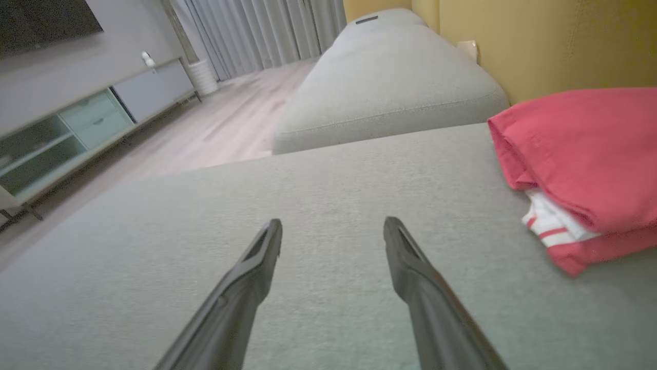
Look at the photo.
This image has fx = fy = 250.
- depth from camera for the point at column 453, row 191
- The depth is 9.4 inches.
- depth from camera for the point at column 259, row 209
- The depth is 11.6 inches.
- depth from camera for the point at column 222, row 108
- The depth is 94.9 inches.
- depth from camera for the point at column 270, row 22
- The depth is 127.3 inches.
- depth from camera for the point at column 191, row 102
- The depth is 119.6 inches.
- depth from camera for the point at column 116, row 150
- The depth is 87.7 inches.
